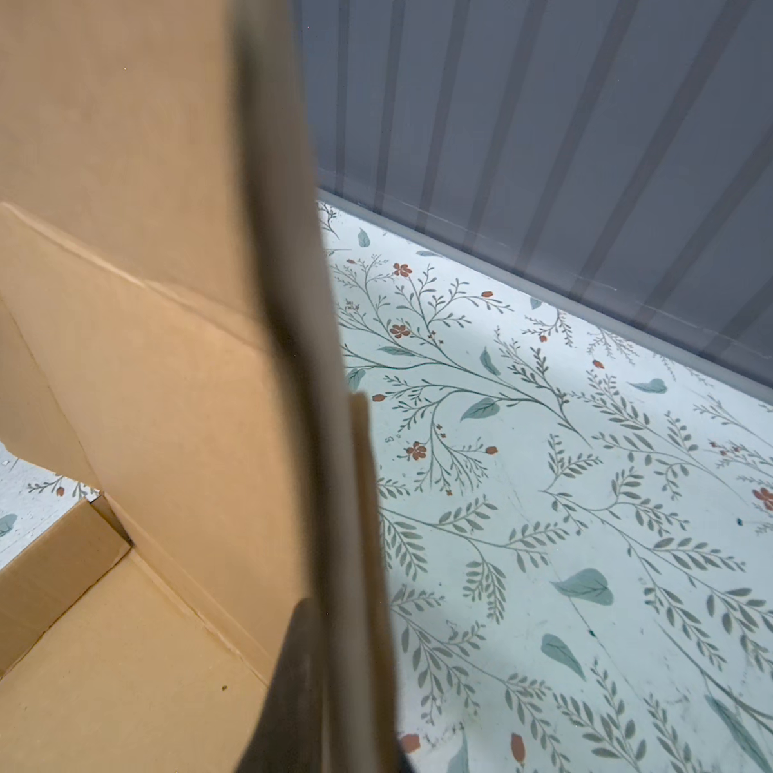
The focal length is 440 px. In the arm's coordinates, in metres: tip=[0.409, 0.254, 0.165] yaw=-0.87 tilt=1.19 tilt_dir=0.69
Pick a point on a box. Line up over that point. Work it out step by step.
Box: at (140, 350)
Spot straight below the gripper: (313, 711)
Offset right in the picture ≈ -0.040 m
Offset up in the picture ≈ 0.041 m
Picture right, in the arm's axes = (cos(yaw), sin(yaw)) = (cos(-0.87), sin(-0.87)) = (0.645, -0.764)
Picture up, in the arm's axes = (-sin(yaw), cos(yaw)) = (0.764, 0.645)
Move = offset right × picture right + offset up × picture up = -0.040 × (0.645, -0.764) + 0.041 × (0.764, 0.645) = (0.006, 0.057) m
Target = tip + move = (0.409, 0.254) + (0.006, 0.057) = (0.415, 0.311) m
Length of the move = √(0.006² + 0.057²) = 0.057 m
Lined up to begin with (within 0.02 m)? 0.057 ≥ 0.02, so no
